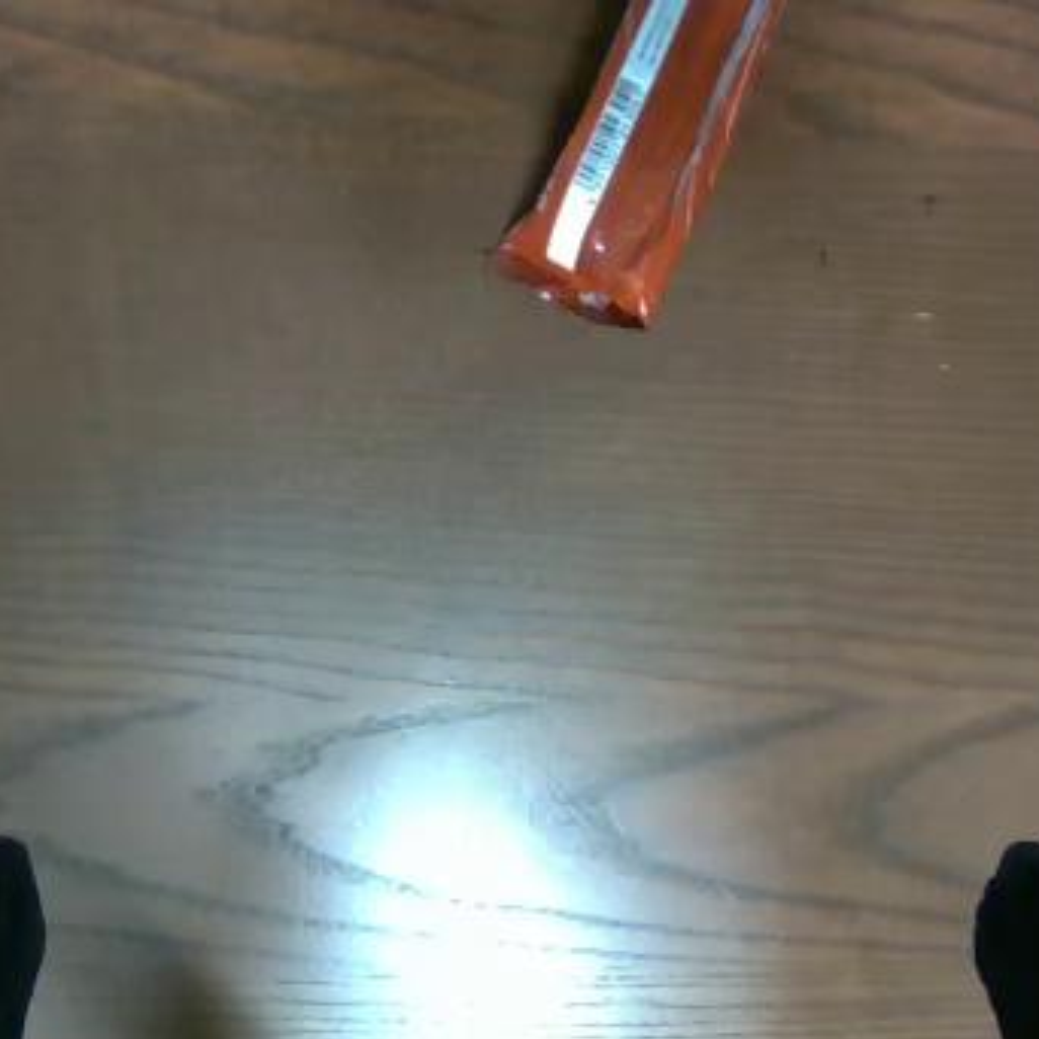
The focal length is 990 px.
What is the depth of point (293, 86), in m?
0.290
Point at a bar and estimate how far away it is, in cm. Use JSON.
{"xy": [648, 153], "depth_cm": 27.4}
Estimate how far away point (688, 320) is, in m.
0.309
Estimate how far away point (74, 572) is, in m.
0.309
